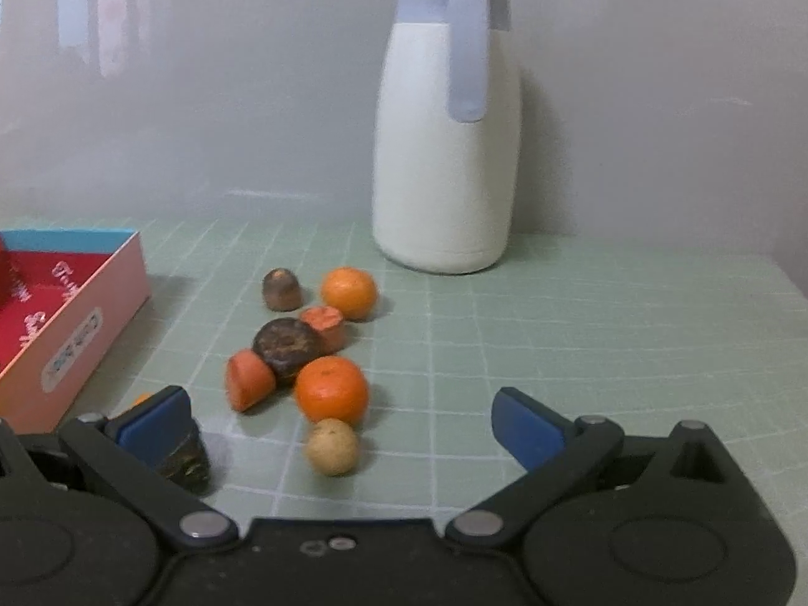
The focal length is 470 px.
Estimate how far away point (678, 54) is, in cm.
37.5
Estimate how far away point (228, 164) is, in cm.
52.8
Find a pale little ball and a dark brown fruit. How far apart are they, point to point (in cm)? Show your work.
Pale little ball: at (331, 446), depth ≈ 21.0 cm
Dark brown fruit: at (287, 347), depth ≈ 27.7 cm
Difference across the image ≈ 4.7 cm
Depth difference = 27.7 - 21.0 = 6.7 cm
Distance = sqrt(difference across the image^2 + depth difference^2) = sqrt(4.7^2 + 6.7^2) = 8.2 cm
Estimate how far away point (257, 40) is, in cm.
45.6
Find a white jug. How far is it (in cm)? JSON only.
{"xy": [445, 151], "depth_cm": 35.0}
